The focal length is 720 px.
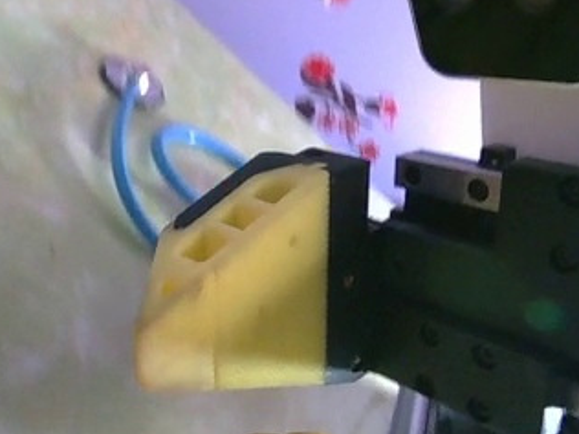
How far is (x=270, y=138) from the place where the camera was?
0.571 meters

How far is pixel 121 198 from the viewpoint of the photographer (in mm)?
381

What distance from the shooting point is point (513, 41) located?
149 mm

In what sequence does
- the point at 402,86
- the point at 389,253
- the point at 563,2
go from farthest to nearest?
the point at 402,86 > the point at 389,253 > the point at 563,2

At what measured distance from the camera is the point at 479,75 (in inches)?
6.31

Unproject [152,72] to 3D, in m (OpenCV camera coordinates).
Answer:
(-0.099, -0.104, 0.515)

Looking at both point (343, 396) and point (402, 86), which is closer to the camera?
point (343, 396)

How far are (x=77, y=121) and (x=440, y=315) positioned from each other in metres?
0.292

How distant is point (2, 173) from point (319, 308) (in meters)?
0.224

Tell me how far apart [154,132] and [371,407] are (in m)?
0.217

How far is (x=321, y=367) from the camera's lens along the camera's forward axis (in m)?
0.188

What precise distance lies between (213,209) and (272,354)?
37 mm

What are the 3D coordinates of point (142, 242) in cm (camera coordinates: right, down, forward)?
(-7.9, 1.4, 38.2)

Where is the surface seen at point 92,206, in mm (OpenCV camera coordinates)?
(-103, -6, 374)

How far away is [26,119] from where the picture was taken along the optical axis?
385mm

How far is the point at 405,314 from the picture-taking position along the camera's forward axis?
19.2 cm

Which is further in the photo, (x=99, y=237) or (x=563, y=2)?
(x=99, y=237)

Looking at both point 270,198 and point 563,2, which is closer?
point 563,2

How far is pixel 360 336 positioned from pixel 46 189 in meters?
0.218

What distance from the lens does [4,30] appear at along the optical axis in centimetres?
42.8

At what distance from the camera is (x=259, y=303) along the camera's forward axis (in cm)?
16.4

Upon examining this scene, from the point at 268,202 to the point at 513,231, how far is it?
5.8cm

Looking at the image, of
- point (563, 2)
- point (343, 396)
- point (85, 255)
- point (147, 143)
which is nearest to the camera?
point (563, 2)
